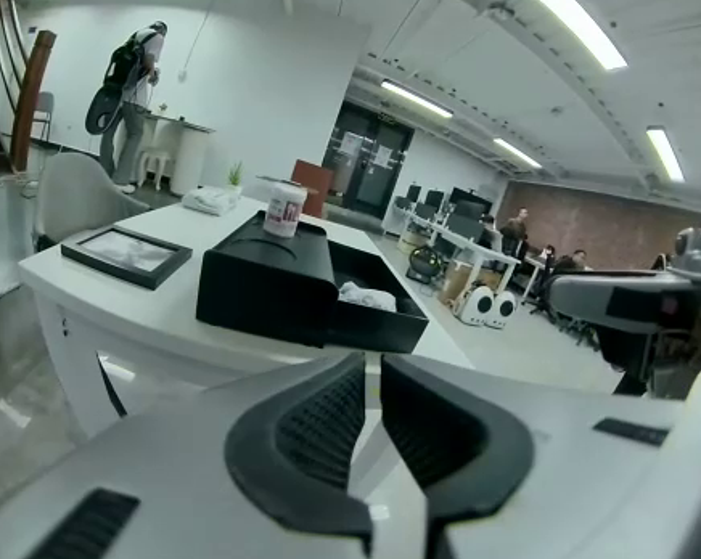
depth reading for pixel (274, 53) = 2.06 meters.
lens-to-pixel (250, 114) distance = 2.35 meters.
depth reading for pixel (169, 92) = 2.03 meters.
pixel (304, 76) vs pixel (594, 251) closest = Pixel (304, 76).
